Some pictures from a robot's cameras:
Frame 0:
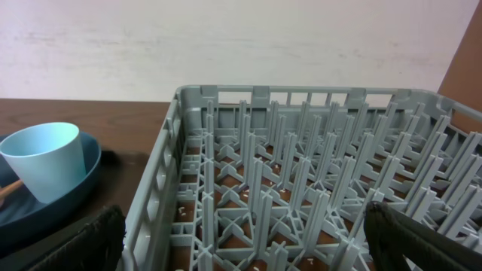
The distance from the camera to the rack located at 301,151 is 0.427 metres.
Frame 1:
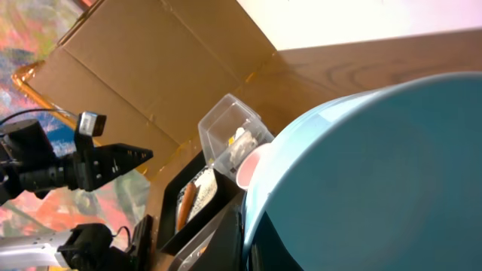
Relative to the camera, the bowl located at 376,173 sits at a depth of 0.120 metres.
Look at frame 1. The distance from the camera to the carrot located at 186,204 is 0.595 metres.
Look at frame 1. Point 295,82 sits 0.679 metres from the camera.
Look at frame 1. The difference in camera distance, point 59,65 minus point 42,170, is 0.490 metres.
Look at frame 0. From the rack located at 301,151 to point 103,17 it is 0.496 metres.
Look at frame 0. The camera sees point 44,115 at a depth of 0.522 metres.
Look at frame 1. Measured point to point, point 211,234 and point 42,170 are 0.313 metres apart.
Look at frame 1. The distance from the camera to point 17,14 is 0.868 metres.
